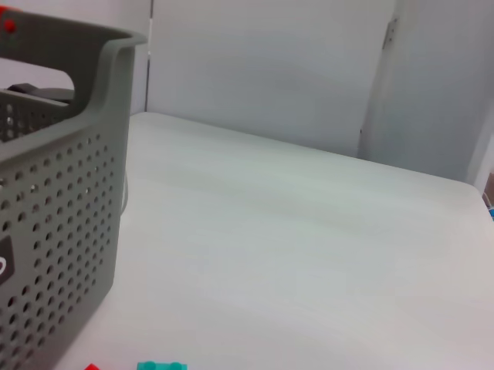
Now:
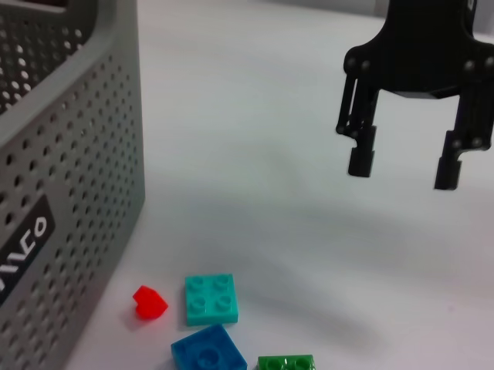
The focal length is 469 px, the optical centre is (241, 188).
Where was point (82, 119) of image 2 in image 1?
[61, 181]
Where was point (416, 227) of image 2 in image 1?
[380, 338]
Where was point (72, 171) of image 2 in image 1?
[41, 225]
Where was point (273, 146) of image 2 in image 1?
[247, 253]
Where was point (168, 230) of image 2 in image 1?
[130, 318]
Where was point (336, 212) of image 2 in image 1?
[302, 317]
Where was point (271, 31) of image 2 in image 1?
[259, 161]
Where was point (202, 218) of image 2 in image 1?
[166, 310]
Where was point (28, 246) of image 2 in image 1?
out of view
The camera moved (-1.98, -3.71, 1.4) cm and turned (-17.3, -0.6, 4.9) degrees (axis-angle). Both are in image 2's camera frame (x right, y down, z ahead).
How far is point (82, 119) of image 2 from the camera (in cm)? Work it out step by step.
Match in image 1: (61, 181)
Lens distortion: small
With the camera's turn undone = (61, 181) rotated by (17.3, 0.6, -4.9) degrees = (52, 51)
Parallax in y = 51 - 119 = -68 px
Pixels from centre = 51 - 188 = -137 px
Depth = (focal length * move down - pixels from centre * move ahead) / parallax = (469 * (-3.71) - (-137) * 1.4) / (-68) = (-1739.99 - (-191.8)) / (-68) = -1548.19 / (-68) = 22.8 cm
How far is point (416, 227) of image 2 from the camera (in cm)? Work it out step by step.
Match in image 1: (380, 338)
Lens distortion: small
With the camera's turn undone = (380, 338) rotated by (17.3, 0.6, -4.9) degrees = (385, 180)
Parallax in y = 180 - 227 = -47 px
Pixels from centre = 180 - 188 = -8 px
Depth = (focal length * move down - pixels from centre * move ahead) / parallax = (469 * (-3.71) - (-8) * 1.4) / (-47) = (-1739.99 - (-11.2)) / (-47) = -1728.79 / (-47) = 36.8 cm
